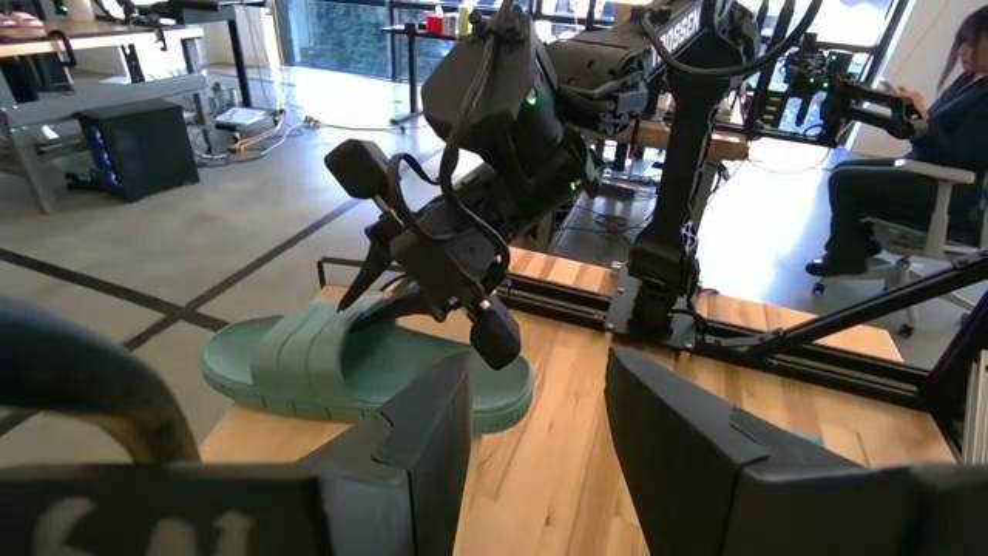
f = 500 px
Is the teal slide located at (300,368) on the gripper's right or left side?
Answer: Left
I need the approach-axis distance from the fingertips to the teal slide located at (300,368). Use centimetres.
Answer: 22.9 centimeters
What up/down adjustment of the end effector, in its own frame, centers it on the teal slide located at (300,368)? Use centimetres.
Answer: 13.0 centimeters down
